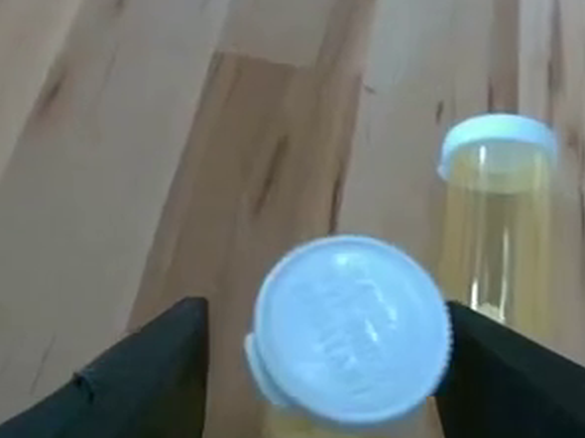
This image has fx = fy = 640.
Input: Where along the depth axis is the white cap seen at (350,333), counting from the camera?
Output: It's about 8.2 centimeters away.
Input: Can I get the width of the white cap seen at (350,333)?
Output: Just about 2.6 centimeters.
